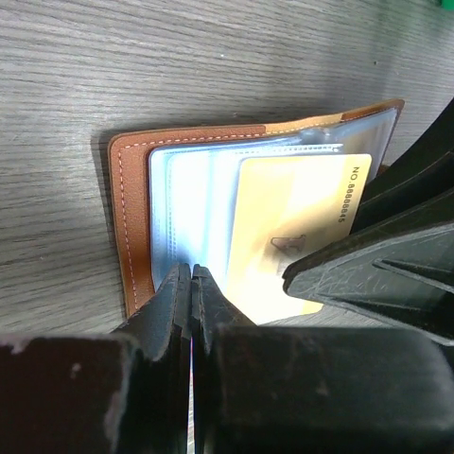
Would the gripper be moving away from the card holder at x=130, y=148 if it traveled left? Nope
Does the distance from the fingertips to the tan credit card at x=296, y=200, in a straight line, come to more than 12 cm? Nope
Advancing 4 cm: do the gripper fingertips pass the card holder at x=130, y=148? Yep
